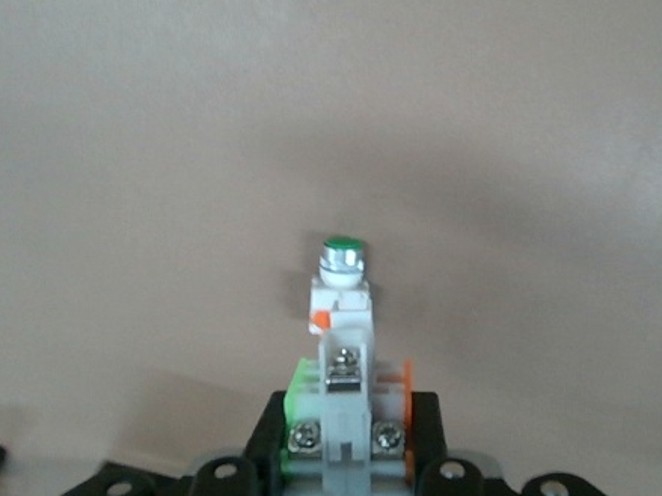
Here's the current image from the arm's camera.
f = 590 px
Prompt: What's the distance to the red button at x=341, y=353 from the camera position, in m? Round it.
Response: 0.14 meters

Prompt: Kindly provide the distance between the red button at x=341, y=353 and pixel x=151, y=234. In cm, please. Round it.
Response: 29 centimeters

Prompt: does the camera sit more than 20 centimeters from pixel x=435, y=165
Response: yes

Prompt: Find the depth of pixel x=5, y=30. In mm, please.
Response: 363 millimeters

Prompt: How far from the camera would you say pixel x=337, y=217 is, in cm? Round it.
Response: 39 centimeters

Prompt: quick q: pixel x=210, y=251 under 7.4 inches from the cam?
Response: no

